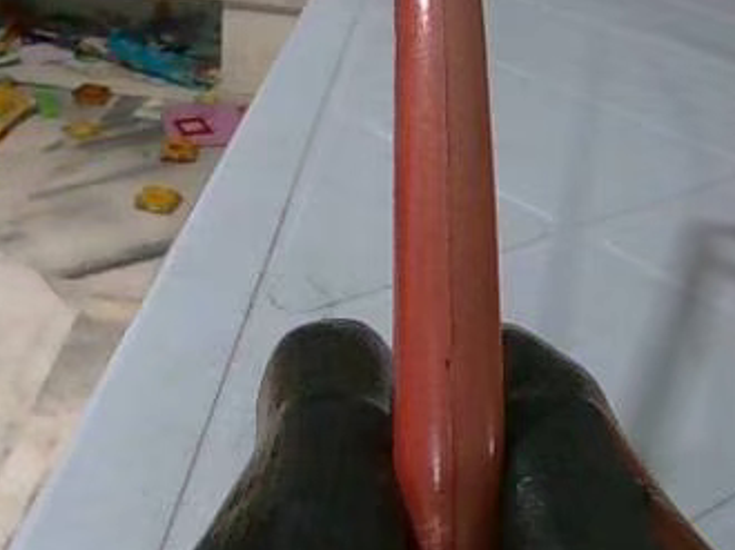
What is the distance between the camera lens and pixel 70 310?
4.597 ft

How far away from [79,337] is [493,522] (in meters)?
1.362

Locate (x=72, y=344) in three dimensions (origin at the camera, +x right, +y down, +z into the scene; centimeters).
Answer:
(-43.5, 10.2, 133.6)

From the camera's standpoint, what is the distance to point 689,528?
0.212ft

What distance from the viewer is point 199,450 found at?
0.212 meters

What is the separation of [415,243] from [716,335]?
22.6cm

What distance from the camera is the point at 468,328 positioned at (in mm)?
71

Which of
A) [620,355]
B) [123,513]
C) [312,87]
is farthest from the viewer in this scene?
[312,87]

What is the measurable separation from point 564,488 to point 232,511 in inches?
0.94

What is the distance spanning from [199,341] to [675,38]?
400 millimetres

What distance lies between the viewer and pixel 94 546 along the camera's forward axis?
0.186m

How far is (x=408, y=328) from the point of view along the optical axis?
2.85 inches

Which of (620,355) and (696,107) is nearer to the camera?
(620,355)

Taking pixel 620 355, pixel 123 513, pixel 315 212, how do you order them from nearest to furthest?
pixel 123 513 → pixel 620 355 → pixel 315 212

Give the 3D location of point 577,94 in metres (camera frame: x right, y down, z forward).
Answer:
(0.102, -0.087, 0.440)

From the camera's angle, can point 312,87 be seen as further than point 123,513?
Yes

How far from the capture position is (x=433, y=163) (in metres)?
0.079

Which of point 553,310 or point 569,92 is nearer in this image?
point 553,310

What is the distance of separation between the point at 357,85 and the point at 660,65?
0.593 feet

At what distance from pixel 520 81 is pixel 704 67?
0.394ft

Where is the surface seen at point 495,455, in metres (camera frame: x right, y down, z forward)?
(0.010, 0.013, 0.067)

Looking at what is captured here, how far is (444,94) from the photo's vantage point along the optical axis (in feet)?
0.271

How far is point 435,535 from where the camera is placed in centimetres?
6.5
